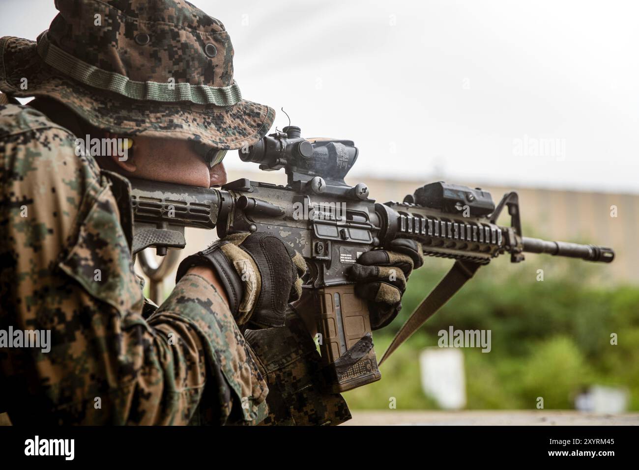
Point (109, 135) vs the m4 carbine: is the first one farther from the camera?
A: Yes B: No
B
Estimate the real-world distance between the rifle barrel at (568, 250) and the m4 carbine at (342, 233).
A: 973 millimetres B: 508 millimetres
B
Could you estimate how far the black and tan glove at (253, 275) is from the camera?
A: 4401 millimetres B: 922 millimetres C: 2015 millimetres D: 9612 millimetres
B
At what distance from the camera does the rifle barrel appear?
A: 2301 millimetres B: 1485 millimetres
B
